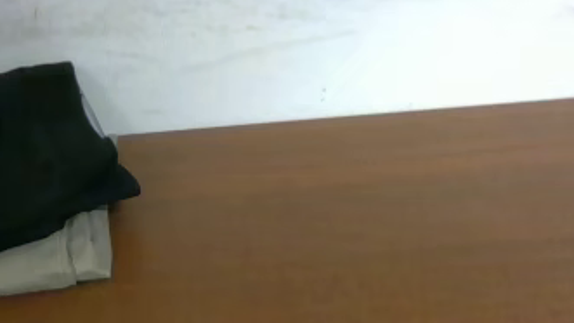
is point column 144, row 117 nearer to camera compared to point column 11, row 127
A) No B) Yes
A)

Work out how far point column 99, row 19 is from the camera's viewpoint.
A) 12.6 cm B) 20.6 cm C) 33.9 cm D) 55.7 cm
D)

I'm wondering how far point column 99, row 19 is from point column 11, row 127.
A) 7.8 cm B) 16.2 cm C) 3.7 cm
B)

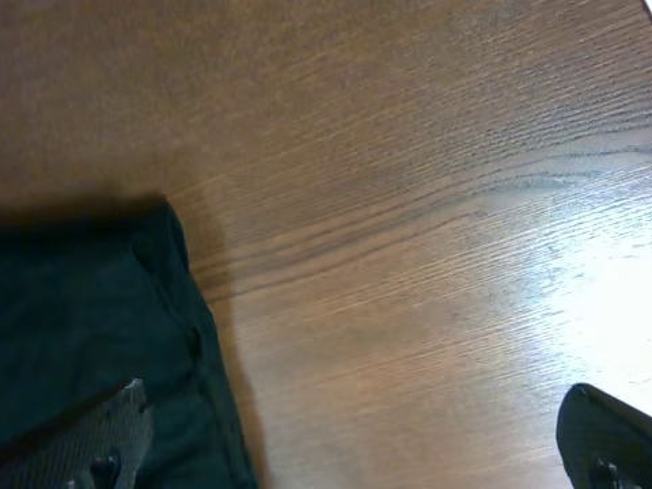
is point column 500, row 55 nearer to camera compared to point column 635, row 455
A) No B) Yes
A)

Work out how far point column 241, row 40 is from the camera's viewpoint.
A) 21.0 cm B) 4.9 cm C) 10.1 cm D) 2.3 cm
A)

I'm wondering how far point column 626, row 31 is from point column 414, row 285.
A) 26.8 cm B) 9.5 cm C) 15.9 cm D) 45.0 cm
C)

